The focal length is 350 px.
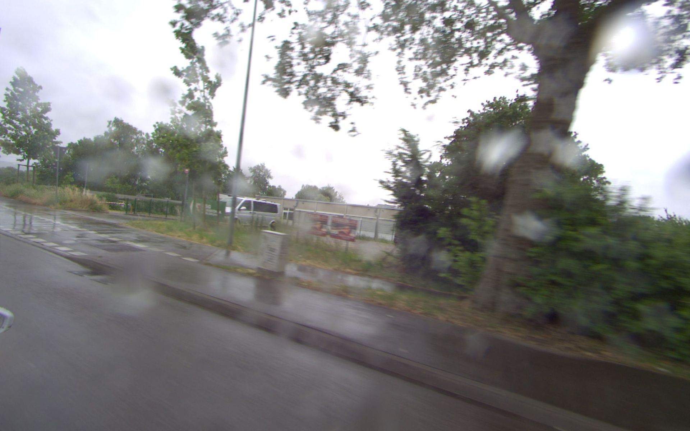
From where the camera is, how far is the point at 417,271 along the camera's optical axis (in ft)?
39.5

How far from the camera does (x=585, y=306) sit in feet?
16.3

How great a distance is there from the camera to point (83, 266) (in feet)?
23.5

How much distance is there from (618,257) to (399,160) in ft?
27.8

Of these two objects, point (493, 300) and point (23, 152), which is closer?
point (493, 300)

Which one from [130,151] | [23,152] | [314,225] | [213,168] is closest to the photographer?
[314,225]

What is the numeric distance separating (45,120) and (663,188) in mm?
34171

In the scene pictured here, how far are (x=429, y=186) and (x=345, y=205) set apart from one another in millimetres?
35630

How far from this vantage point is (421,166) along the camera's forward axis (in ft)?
39.2

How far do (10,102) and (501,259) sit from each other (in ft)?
106

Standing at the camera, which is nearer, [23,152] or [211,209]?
[211,209]

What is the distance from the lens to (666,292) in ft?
16.2

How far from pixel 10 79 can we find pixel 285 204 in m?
31.9

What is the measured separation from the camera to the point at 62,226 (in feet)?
40.8

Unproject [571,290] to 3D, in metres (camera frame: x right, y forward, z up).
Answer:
(3.32, 5.24, -0.93)

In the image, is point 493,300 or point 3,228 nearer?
point 493,300

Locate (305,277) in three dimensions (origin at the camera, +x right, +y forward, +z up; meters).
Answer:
(-1.07, 9.18, -1.31)

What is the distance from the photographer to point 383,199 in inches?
517

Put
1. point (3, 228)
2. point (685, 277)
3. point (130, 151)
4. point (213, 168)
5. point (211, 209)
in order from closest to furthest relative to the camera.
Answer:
point (685, 277) < point (3, 228) < point (213, 168) < point (211, 209) < point (130, 151)

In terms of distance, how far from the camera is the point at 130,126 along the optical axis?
227 ft

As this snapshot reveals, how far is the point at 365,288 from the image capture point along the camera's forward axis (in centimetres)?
790

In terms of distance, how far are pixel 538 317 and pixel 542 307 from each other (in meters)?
0.16

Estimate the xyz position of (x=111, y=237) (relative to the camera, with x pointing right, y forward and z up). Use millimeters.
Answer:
(-7462, 11264, -368)
